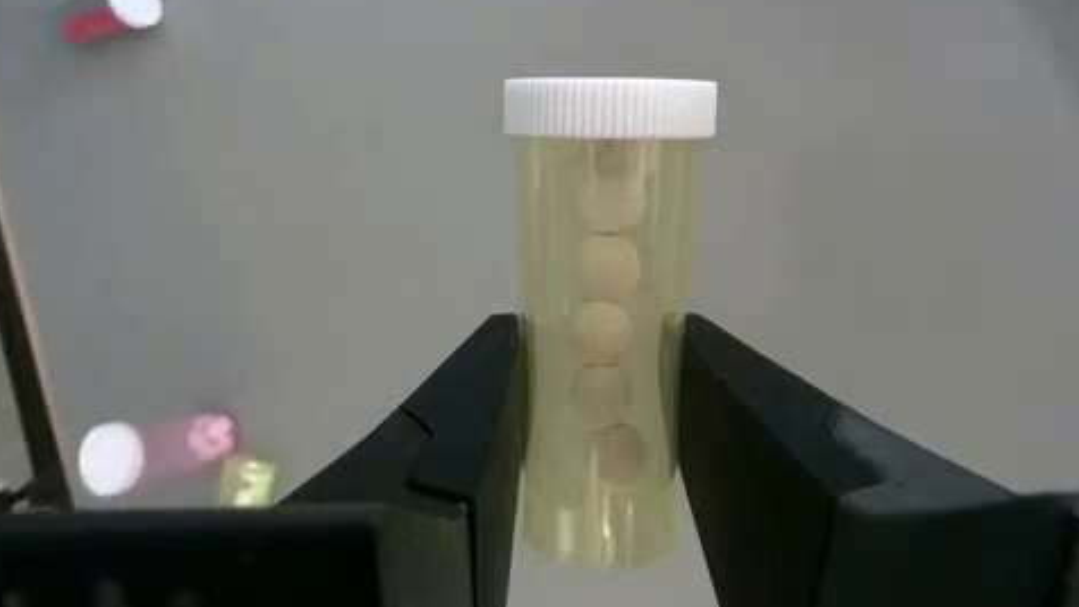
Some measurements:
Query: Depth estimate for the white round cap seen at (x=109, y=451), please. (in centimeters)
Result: ~27.8 cm
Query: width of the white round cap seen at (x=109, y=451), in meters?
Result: ~0.024 m
